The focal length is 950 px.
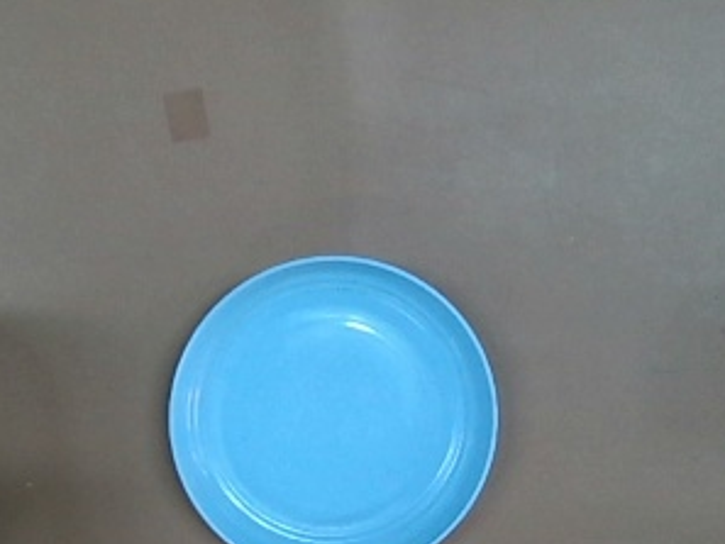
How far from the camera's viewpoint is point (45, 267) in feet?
1.882

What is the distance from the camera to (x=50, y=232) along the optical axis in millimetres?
574

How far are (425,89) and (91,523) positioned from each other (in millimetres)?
341

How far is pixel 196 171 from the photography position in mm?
585

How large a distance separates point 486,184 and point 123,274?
0.231m

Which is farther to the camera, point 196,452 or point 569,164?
point 569,164

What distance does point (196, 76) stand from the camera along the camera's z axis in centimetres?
58.6

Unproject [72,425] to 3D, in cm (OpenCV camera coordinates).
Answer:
(-18.3, 9.6, 57.3)

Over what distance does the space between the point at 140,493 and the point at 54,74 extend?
0.265m

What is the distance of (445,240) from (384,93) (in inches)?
3.81

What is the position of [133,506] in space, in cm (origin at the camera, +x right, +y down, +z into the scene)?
(-14.5, 14.8, 57.6)

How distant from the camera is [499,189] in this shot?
1.983ft

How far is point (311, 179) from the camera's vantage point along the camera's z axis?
592 mm

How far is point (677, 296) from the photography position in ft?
2.020

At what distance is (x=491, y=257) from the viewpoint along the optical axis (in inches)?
23.75

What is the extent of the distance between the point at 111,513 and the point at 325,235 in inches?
8.72

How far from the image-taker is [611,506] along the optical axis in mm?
609

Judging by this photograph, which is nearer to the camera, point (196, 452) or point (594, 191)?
point (196, 452)

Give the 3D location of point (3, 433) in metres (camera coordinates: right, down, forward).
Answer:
(-0.226, 0.100, 0.568)

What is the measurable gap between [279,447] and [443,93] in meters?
0.239

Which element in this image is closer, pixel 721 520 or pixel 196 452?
pixel 196 452
